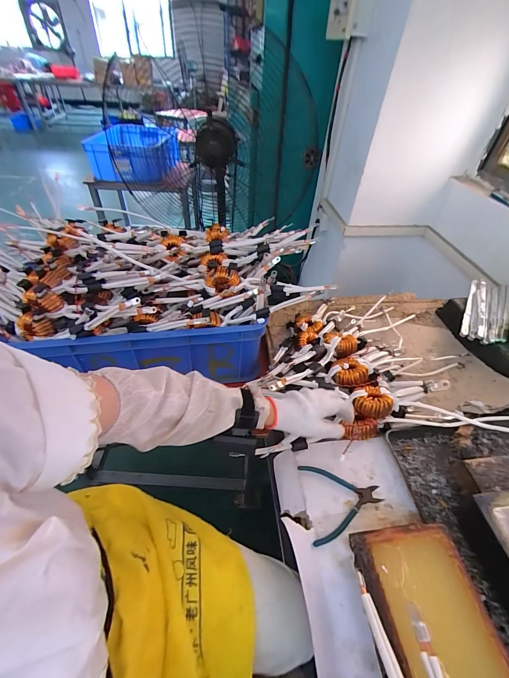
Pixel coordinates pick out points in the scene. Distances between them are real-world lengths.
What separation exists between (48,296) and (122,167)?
1.483 meters

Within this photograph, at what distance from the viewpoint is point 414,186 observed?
1.354m

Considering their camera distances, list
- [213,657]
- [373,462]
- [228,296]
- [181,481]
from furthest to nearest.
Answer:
[181,481]
[228,296]
[373,462]
[213,657]

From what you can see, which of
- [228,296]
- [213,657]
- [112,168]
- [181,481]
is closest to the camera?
[213,657]

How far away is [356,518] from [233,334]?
0.413 metres

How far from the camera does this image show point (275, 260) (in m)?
0.698

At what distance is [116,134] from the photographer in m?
1.669

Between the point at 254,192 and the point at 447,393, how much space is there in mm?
1011

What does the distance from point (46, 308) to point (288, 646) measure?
0.727 metres

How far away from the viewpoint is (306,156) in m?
1.692

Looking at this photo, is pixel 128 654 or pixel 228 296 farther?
pixel 228 296

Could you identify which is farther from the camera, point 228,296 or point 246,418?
point 228,296

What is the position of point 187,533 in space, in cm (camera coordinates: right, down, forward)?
(-10.5, 30.4, 47.0)

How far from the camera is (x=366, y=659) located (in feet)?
1.270

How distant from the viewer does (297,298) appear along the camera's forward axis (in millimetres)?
668

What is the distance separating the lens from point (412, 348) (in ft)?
2.767

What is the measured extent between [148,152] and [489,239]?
176.4 centimetres

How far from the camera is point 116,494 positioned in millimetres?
490

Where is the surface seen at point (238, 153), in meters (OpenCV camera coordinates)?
(-0.059, -0.694, 1.113)

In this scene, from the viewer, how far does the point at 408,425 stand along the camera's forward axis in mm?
618

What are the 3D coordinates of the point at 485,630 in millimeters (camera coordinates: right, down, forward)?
(288, 364, 373)

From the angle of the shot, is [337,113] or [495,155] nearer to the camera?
[495,155]

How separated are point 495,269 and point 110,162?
78.36 inches
